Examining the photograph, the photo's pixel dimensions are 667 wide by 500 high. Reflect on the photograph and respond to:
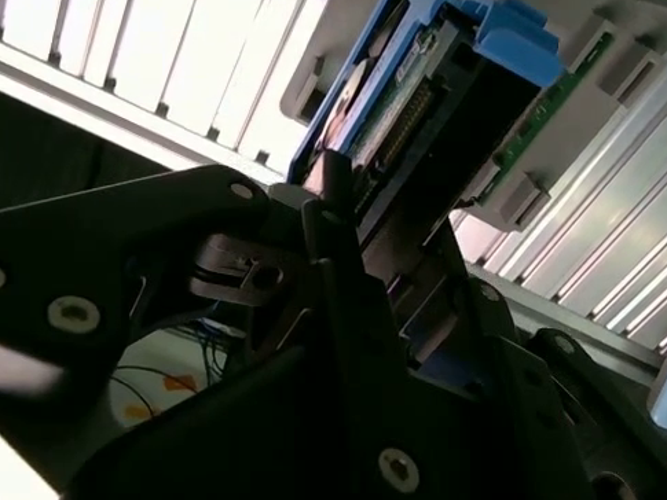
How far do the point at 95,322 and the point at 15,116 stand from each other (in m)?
1.42

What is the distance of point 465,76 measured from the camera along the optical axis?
0.404ft

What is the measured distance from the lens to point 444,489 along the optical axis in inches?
2.74

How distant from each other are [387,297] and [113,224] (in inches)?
1.87

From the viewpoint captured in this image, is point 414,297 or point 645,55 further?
point 645,55

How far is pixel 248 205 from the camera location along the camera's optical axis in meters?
0.11

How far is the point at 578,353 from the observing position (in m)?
0.12

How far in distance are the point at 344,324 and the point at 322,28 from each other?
311 mm

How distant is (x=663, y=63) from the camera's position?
0.33m

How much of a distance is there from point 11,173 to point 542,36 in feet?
4.89

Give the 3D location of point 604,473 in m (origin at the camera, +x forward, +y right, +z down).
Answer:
(0.101, 0.051, 0.042)

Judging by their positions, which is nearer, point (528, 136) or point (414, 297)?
point (414, 297)

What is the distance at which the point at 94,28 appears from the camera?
0.37 m

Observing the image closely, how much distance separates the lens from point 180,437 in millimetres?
65

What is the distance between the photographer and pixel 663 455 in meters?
0.10

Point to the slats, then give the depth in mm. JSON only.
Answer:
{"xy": [70, 18], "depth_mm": 364}

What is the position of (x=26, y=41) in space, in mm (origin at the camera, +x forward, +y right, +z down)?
(373, -212, -144)

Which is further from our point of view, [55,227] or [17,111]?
[17,111]
